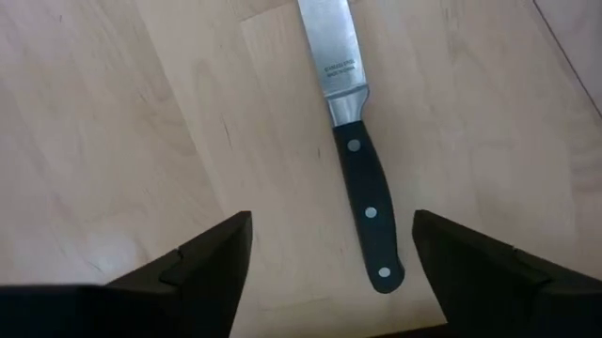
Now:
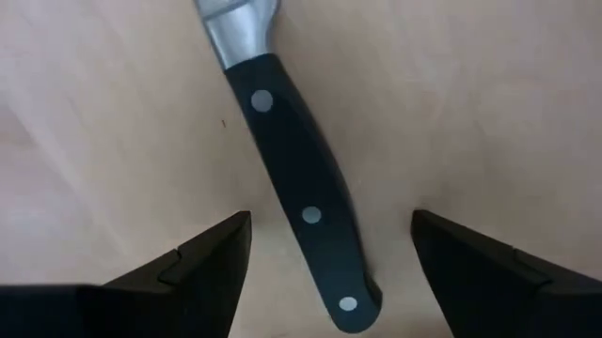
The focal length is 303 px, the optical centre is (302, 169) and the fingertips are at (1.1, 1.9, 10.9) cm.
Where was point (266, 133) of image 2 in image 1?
[349, 160]
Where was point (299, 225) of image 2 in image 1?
[358, 216]
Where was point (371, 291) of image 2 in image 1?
[399, 266]
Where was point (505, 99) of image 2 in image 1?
[489, 154]
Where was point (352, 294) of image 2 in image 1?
[388, 266]
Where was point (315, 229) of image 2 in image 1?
[368, 219]
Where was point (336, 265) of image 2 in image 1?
[379, 246]
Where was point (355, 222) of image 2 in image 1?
[391, 219]
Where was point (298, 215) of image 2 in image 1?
[362, 212]
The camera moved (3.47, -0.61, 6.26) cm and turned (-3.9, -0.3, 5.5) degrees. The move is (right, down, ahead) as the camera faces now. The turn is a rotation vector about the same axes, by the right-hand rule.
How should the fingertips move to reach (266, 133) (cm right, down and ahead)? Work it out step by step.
Match in image 1: (349, 160)
Lens distortion: small
Corrected for the turn = (349, 160) rotated by (3.9, 0.3, -5.5) degrees = (349, 135)
Disparity in x = 349 - 266 = 83 px
Pixels from centre = 349 - 302 = 47 px
Depth = (focal length * move right - pixels from centre * move ahead) / disparity = (303 * 3.47 - 47 * 6.26) / 83 = (1051.41 - 294.22) / 83 = 757.19 / 83 = 9.1 cm
Right of the camera = (x - centre x) * depth / focal length = (266 - 302) * 9.1 / 303 = -1.1 cm
Down from the camera = (y - centre y) * depth / focal length = (133 - 169) * 9.1 / 303 = -1.1 cm
Offset = (right, down, depth) - fingertips = (-1.1, -1.1, 9.1) - (1.1, 1.9, 10.9) = (-2.2, -3.0, -1.8) cm
If I closed now, would that point be between the fingertips? no
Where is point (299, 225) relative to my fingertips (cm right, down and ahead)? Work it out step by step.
Match in image 1: (358, 216)
Lens distortion: small
Corrected for the turn = (358, 216) rotated by (3.9, 0.3, -5.5) degrees = (362, 190)
Disparity in x = 362 - 299 = 63 px
Pixels from centre = 362 - 302 = 60 px
Depth = (focal length * move right - pixels from centre * move ahead) / disparity = (303 * 3.47 - 60 * 6.26) / 63 = (1051.41 - 375.6) / 63 = 675.81 / 63 = 10.7 cm
Right of the camera = (x - centre x) * depth / focal length = (299 - 302) * 10.7 / 303 = -0.1 cm
Down from the camera = (y - centre y) * depth / focal length = (225 - 169) * 10.7 / 303 = 2.0 cm
Offset = (right, down, depth) - fingertips = (-0.1, 2.0, 10.7) - (1.1, 1.9, 10.9) = (-1.2, 0.1, -0.2) cm
If I closed now, would that point be between the fingertips? yes
